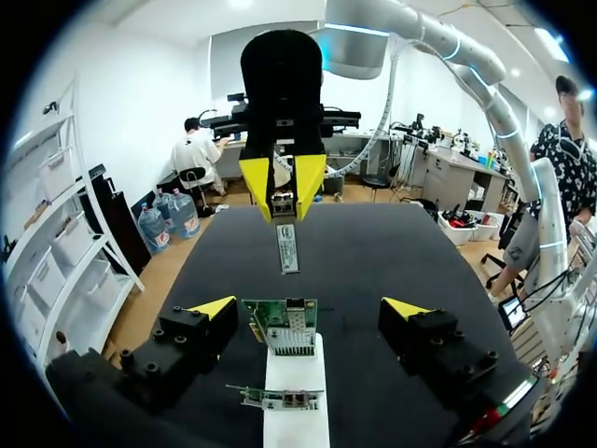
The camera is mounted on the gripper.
> Work out whether pixel 392,142 or pixel 421,115 is the more distant one.
Pixel 392,142.
> Work out whether pixel 145,159 or pixel 450,288 is the more distant one.
Pixel 145,159.
> Work out whether pixel 418,229 or pixel 307,341 is the more distant one.
Pixel 418,229.
> Check whether the distance from the camera to pixel 470,241 exceeds 110 cm. True or false?
True.
